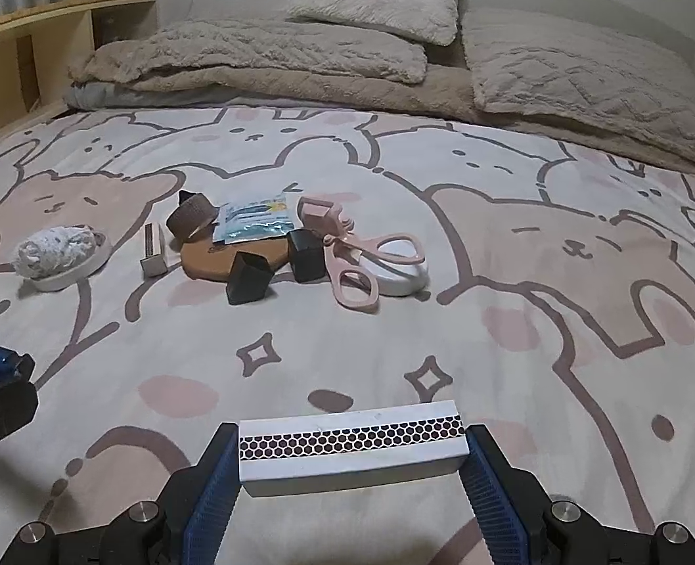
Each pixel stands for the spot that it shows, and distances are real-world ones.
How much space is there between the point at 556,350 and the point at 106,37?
1.53m

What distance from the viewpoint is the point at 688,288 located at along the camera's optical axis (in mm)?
312

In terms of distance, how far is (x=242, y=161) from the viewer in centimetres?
49.1

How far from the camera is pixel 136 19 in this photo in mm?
1009

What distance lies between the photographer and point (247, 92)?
73.6 cm

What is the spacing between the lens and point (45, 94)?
85.7 cm

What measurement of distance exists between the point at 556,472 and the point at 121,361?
0.26 metres

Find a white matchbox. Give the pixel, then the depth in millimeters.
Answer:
(351, 452), 101 millimeters

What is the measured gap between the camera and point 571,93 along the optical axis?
2.155ft

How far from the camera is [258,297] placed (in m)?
0.28

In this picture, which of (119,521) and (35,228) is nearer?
(119,521)

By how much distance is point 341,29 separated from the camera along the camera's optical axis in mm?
765

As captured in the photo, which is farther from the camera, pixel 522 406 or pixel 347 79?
pixel 347 79

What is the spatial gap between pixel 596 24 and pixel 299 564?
4.429ft

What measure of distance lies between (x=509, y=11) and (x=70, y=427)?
1.15 m

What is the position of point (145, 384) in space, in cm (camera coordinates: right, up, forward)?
(-11.7, -5.6, 20.9)

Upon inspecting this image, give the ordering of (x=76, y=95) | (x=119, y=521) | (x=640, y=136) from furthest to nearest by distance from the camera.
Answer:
(x=76, y=95)
(x=640, y=136)
(x=119, y=521)

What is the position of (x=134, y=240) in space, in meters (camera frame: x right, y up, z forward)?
(-0.203, 0.045, 0.350)
